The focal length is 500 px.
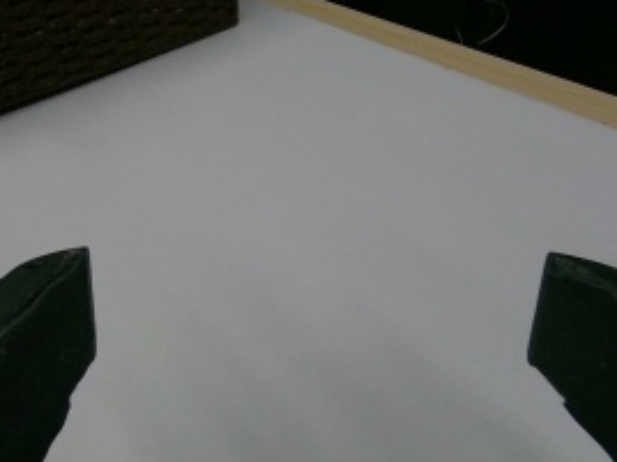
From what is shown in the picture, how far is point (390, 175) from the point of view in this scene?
340mm

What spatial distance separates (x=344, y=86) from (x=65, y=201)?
0.803 ft

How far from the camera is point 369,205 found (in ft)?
1.041

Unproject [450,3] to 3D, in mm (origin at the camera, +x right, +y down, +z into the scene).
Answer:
(381, -620, 1397)

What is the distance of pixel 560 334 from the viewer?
8.8 cm

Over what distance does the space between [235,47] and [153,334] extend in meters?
0.333

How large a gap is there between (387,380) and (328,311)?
0.046m

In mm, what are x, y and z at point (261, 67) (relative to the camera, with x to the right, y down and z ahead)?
(-43, -148, 451)

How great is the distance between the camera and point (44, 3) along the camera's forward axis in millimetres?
362

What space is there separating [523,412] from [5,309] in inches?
8.47

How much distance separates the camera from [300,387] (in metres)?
0.224

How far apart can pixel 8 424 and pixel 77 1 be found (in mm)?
409

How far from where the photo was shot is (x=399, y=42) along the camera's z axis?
540mm

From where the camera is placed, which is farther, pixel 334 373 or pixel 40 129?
pixel 40 129

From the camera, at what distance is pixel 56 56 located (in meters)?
0.387

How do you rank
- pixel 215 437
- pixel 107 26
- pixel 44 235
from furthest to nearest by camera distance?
pixel 107 26, pixel 44 235, pixel 215 437

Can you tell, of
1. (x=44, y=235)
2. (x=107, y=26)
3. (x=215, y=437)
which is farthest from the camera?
(x=107, y=26)

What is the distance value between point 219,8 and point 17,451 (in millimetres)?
502

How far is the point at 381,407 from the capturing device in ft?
0.719

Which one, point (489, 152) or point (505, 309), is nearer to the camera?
point (505, 309)

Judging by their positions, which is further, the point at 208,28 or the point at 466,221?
the point at 208,28

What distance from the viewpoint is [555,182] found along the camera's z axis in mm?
339

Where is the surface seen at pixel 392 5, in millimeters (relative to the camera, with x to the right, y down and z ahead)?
(242, -659, 1488)
